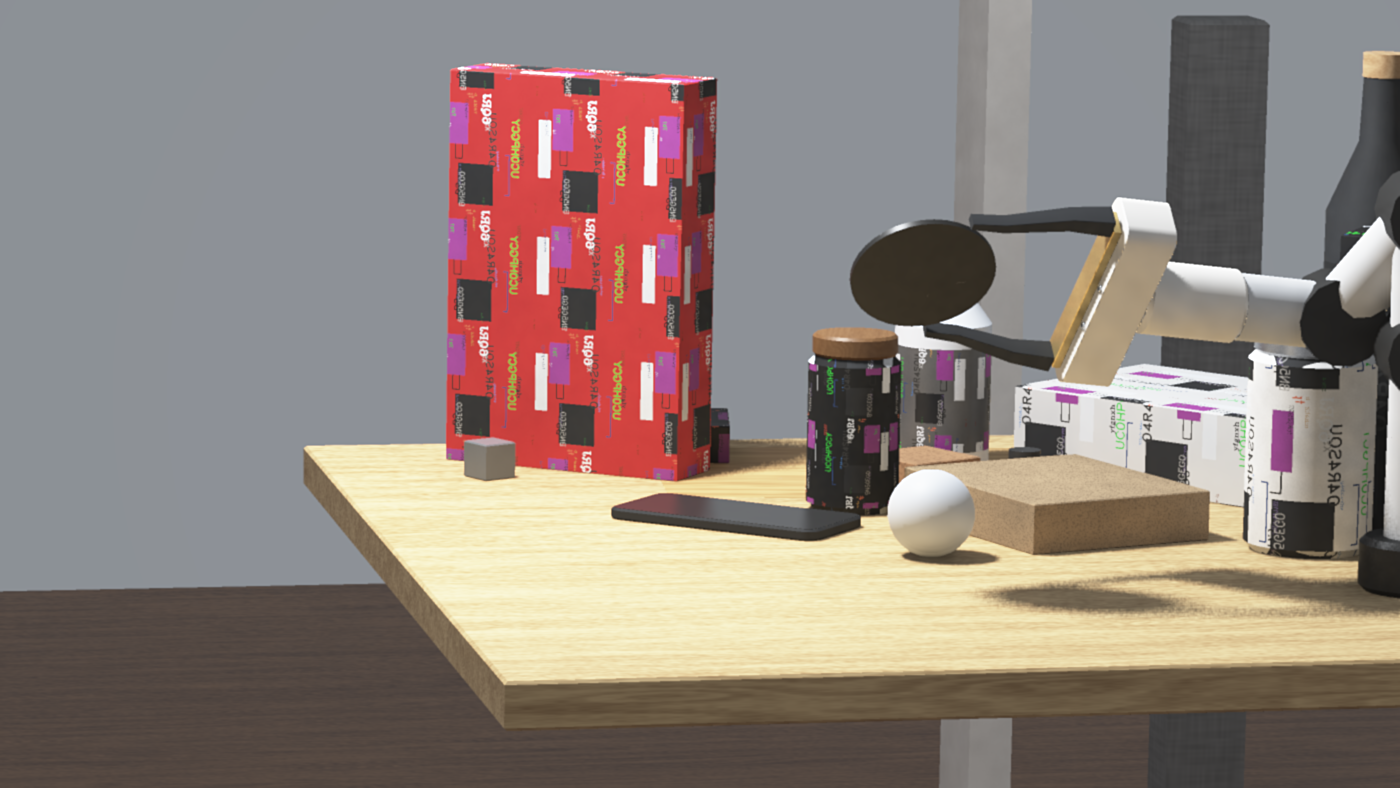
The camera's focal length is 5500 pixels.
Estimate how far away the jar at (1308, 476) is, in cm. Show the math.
Actual span ≈ 13.4 cm
Opposite edges: (1306, 558), (1313, 356)
Span in the image = √((1313 − 1306)² + (558 − 356)²) = 202 px
Distance from the camera = focal length × actual span ÷ span in the image = 5500 × 13.4 ÷ 202 = 364.9 cm
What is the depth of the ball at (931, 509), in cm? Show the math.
Actual span ≈ 5.6 cm
Opposite edges: (931, 470), (931, 556)
Span in the image = 556 − 470 = 86 px
Distance from the camera = focal length × actual span ÷ span in the image = 5500 × 5.6 ÷ 86 = 358.1 cm
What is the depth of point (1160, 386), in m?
3.941
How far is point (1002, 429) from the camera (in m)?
5.374
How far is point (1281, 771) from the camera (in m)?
7.212
